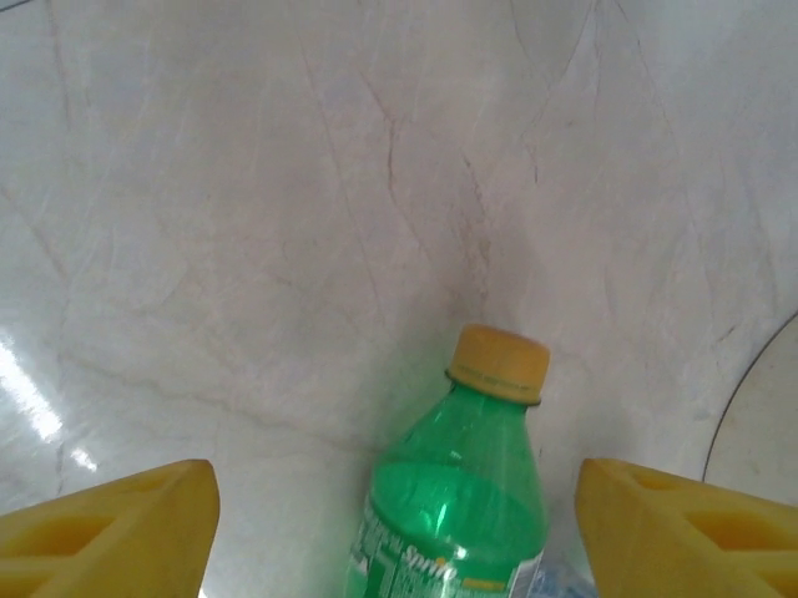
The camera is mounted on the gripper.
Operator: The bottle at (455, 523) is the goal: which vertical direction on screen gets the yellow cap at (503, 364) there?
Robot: down
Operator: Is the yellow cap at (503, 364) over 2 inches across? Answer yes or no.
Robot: no
